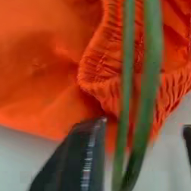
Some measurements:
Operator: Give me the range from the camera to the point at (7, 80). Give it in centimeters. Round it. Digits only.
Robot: 11
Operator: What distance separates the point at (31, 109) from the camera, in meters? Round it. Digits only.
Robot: 0.11
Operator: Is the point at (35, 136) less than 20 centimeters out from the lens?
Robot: Yes
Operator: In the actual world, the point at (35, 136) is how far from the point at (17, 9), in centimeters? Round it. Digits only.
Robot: 5
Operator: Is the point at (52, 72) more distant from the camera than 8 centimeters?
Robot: Yes
